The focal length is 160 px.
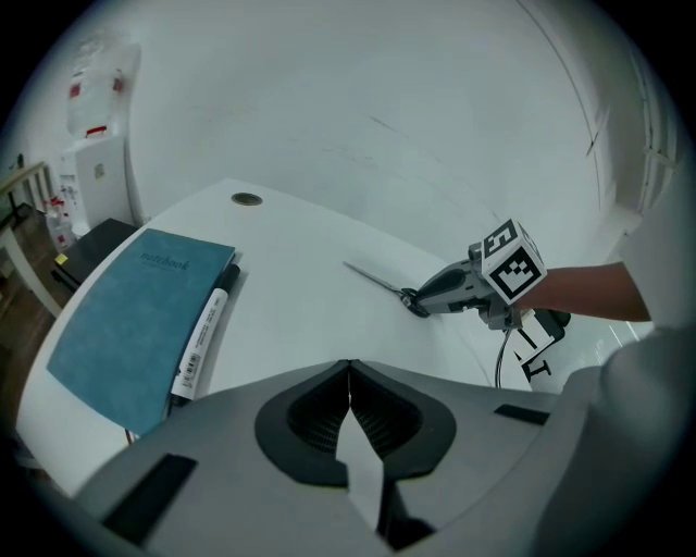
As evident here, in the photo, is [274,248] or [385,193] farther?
[385,193]

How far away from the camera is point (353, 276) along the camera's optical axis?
27.3 centimetres

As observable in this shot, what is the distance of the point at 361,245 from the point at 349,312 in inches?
7.88

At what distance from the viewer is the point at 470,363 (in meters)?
0.241

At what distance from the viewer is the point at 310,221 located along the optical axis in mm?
350

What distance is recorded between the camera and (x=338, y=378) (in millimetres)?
90

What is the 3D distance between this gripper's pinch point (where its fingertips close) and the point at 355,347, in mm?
74

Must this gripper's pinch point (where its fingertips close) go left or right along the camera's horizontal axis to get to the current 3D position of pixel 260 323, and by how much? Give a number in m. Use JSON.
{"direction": "left", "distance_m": 0.095}

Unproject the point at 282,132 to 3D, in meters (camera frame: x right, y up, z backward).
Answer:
(-0.223, 0.507, -0.433)

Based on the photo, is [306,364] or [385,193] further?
[385,193]

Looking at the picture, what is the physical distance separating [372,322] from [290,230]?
0.221 metres

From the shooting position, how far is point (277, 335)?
0.499 feet

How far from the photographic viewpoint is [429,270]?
0.447 metres

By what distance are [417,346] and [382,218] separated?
58.5 cm

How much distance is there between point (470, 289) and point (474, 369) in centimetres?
16.8

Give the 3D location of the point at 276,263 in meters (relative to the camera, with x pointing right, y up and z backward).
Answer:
(-0.099, 0.021, -0.220)

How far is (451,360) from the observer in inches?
8.98

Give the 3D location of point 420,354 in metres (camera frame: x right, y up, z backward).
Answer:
(0.105, -0.109, -0.213)

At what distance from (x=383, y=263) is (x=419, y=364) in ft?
0.705

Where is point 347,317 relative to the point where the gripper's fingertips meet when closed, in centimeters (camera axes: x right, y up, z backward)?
(-0.7, 0.4, -9.8)

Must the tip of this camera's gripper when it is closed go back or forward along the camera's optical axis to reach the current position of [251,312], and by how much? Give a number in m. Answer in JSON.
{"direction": "forward", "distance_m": 0.046}

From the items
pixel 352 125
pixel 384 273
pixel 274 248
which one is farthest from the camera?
pixel 352 125

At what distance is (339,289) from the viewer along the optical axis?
0.777ft

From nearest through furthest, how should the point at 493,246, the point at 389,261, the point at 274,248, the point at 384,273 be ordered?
1. the point at 493,246
2. the point at 274,248
3. the point at 384,273
4. the point at 389,261

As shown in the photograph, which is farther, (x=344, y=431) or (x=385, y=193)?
(x=385, y=193)

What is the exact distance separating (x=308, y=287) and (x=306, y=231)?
14.9cm

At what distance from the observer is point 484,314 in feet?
0.680
